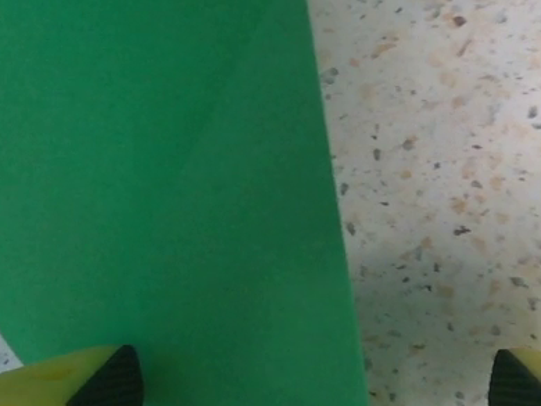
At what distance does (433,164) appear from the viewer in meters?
0.105

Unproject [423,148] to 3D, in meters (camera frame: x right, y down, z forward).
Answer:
(0.031, -0.011, 0.105)

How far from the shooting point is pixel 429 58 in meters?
0.103

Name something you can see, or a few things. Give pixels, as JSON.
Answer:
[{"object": "paper", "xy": [114, 122]}]

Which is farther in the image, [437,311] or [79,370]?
[437,311]

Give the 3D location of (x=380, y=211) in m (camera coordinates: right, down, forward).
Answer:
(0.023, 0.002, 0.110)

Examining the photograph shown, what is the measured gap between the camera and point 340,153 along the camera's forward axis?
0.112 meters

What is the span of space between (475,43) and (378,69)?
19 millimetres

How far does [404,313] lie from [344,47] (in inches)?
2.21

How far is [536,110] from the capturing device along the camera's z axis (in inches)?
3.83

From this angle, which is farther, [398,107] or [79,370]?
[398,107]

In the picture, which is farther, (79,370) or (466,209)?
(466,209)

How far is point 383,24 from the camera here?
105 millimetres

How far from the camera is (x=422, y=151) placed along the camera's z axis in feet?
0.347

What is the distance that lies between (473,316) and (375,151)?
0.126ft

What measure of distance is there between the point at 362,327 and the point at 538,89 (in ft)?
0.195

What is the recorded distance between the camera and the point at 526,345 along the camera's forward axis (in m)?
0.104

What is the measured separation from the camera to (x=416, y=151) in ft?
0.348
